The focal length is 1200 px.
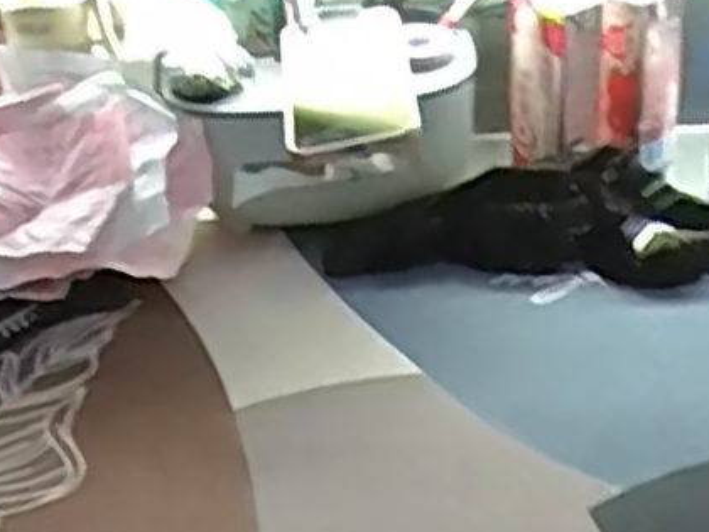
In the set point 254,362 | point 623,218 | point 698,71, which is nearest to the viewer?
point 254,362

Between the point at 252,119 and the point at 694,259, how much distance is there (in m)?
0.295

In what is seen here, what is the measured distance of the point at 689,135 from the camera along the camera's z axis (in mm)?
875

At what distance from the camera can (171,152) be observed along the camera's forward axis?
76.2 cm

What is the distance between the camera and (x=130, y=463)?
0.649 meters

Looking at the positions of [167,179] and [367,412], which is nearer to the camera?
[367,412]

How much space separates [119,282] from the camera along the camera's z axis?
74.0cm

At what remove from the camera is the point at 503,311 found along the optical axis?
74.1 centimetres

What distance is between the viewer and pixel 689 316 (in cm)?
71.3

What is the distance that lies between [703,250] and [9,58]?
1.598 feet

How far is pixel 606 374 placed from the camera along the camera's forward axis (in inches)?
26.72

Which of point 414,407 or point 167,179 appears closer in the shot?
point 414,407

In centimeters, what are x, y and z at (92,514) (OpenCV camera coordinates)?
(-13.2, 12.5, 61.6)

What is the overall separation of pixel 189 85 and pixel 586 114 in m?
0.275

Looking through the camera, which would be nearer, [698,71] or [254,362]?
[254,362]

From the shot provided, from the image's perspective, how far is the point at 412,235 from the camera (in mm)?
784

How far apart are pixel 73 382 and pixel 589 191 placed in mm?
346

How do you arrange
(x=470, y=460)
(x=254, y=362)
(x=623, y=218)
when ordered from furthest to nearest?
(x=623, y=218), (x=254, y=362), (x=470, y=460)

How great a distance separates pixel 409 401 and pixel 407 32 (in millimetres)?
293

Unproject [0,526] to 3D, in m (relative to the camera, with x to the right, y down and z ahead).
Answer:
(-0.177, 0.131, 0.619)

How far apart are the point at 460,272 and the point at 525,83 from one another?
0.542 feet

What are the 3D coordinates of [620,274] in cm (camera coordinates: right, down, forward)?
(17.4, 0.5, 77.7)

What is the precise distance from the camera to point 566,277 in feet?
2.475
